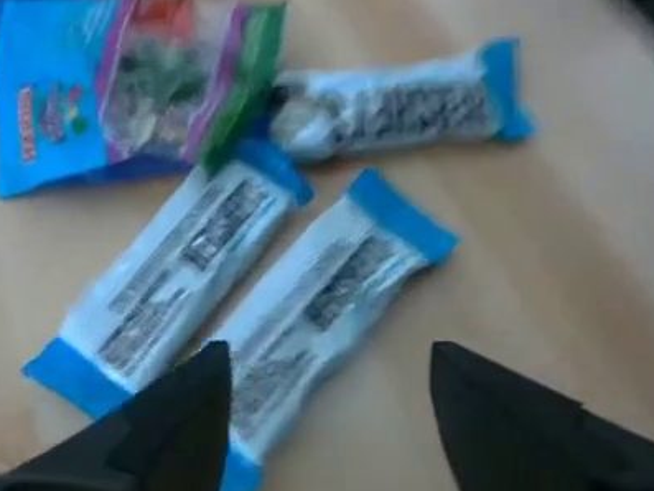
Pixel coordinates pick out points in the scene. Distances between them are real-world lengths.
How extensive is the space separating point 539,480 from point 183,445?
4.6 centimetres

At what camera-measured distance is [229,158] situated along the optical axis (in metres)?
0.152

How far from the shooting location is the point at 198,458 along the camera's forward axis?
0.246 ft

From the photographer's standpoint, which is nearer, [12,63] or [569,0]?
[12,63]

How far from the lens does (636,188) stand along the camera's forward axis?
17.2 cm

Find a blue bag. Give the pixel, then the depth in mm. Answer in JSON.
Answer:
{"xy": [107, 74], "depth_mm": 151}

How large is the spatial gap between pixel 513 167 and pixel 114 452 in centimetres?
14.7

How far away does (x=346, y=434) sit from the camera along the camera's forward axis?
0.136 metres

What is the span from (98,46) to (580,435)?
15.6 cm

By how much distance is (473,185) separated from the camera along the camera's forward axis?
0.552 feet

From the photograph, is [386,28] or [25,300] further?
[386,28]

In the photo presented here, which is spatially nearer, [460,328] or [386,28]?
[460,328]

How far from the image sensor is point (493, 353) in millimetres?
148

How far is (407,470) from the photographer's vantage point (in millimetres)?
134

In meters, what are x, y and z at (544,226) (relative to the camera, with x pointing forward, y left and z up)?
(0.164, -0.064, 0.005)

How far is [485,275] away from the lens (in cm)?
15.6

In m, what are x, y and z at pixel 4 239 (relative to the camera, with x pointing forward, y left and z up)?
(0.150, 0.095, 0.002)

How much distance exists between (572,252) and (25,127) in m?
0.164
